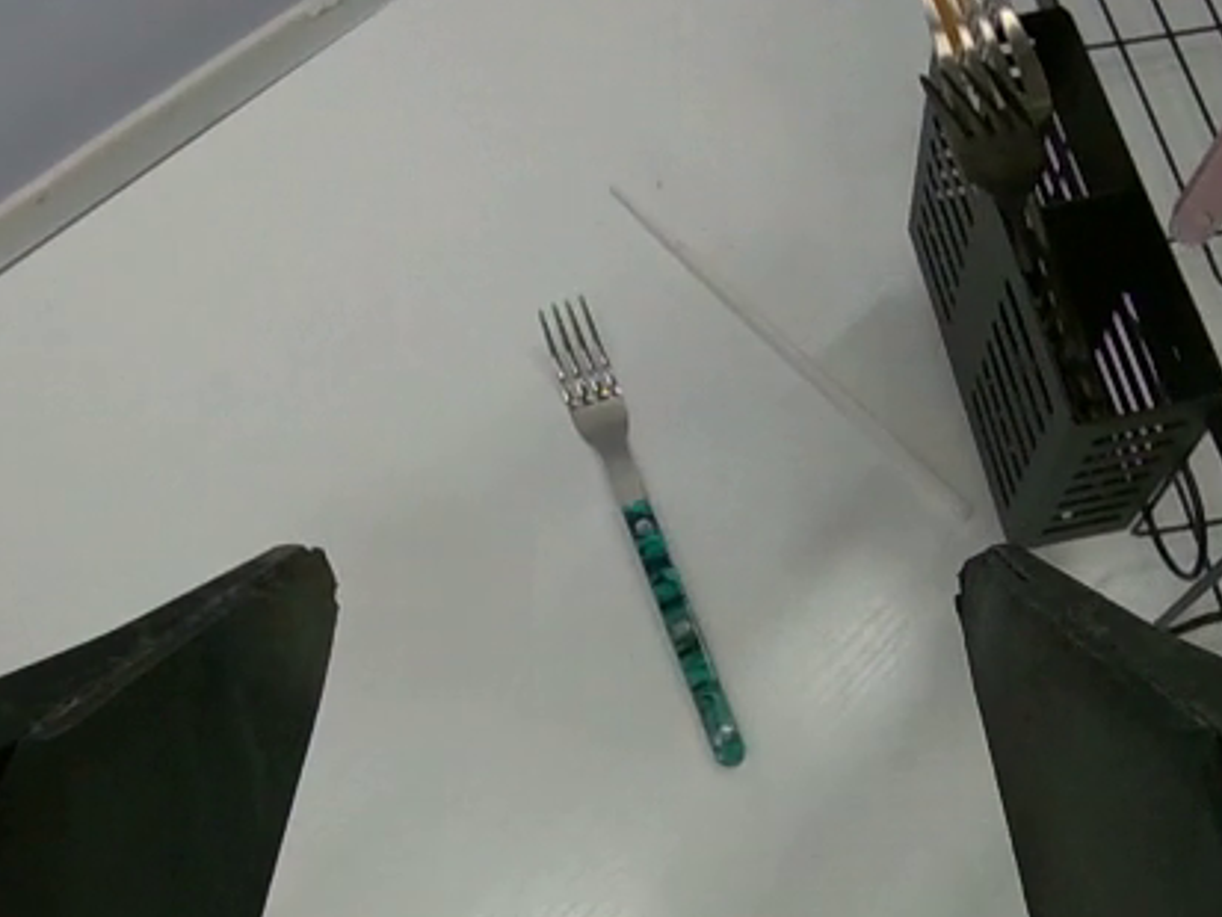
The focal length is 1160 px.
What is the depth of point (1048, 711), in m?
0.117
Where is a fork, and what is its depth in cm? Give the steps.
Location: (593, 388)
Edges: (558, 306), (740, 762)
Size in pixels = √((740 - 558)² + (762 - 306)²) = 491 px
Real size ≈ 22.2 cm
Distance from the camera = focal length × real size / size in pixels = 1160 × 22.2 / 491 = 52.4 cm
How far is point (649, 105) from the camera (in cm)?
59.1
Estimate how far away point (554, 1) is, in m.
0.622
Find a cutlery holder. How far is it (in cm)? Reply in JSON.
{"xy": [1090, 386], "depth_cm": 36.4}
